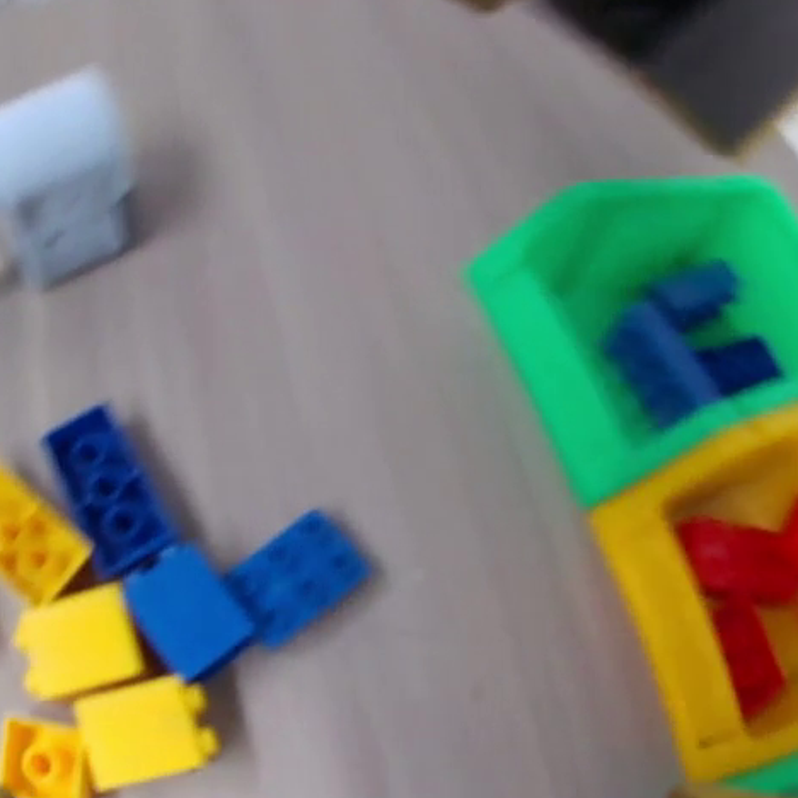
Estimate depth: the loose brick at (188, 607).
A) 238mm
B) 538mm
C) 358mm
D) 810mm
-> A
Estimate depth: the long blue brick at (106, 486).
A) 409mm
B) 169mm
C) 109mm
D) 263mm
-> D
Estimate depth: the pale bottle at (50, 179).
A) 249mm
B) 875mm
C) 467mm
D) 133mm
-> A
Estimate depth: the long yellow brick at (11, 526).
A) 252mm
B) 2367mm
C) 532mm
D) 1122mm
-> A
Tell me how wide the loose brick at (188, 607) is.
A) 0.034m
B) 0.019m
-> A
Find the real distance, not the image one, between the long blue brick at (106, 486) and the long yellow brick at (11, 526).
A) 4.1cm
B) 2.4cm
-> A
